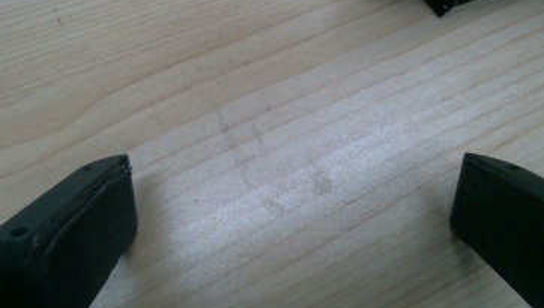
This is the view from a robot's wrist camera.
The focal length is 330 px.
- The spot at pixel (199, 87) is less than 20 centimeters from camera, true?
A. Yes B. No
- A
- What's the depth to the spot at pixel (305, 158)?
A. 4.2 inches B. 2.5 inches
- A
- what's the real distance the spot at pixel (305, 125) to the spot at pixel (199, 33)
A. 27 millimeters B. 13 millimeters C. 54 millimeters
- C
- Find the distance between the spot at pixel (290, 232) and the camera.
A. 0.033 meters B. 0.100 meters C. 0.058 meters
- B
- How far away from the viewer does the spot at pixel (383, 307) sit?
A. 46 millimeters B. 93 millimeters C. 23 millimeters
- B
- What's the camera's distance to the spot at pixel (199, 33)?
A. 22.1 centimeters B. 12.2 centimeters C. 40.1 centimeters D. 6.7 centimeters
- B
